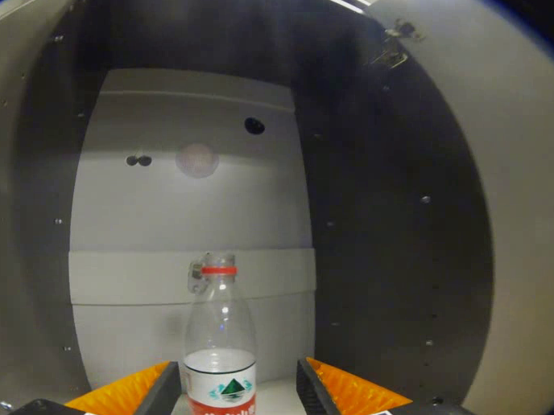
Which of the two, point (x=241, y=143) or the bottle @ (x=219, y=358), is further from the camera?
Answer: Point (x=241, y=143).
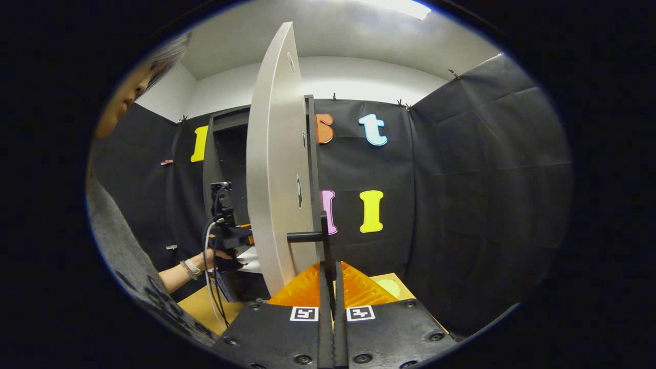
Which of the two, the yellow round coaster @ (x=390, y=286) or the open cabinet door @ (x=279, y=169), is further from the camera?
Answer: The yellow round coaster.
